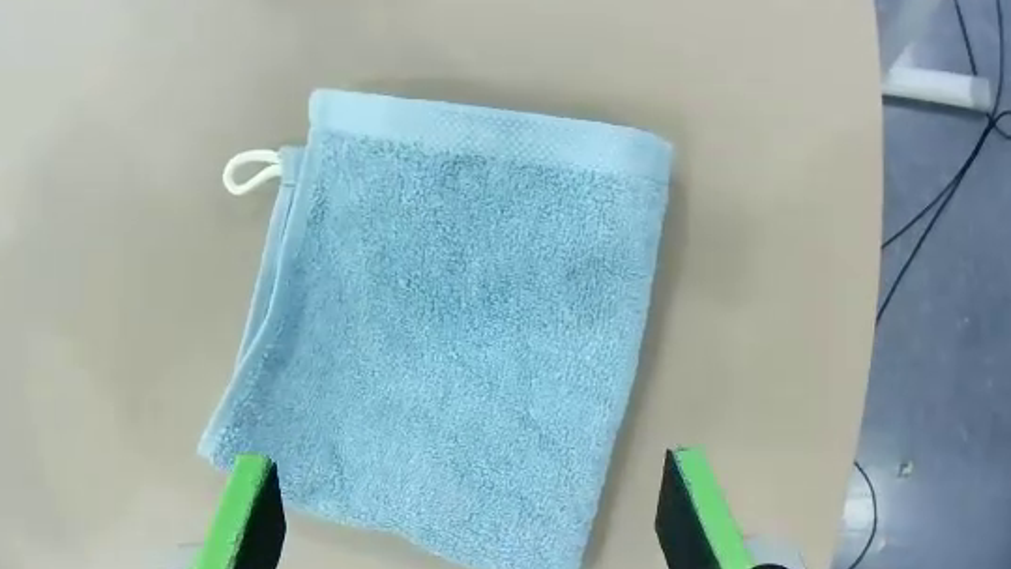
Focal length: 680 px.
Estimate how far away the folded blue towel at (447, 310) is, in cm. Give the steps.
Physical size ≈ 18.0 cm
Edge pixels: (382, 531), (506, 111)
Apparent size = sqrt((506 - 382)^2 + (531 - 111)^2) = 438 px
Distance from the camera = focal length * physical size / apparent size = 680 * 18.0 / 438 = 27.9 cm
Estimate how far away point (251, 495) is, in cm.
11.7
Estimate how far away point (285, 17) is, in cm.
34.2
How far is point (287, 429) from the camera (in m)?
0.28
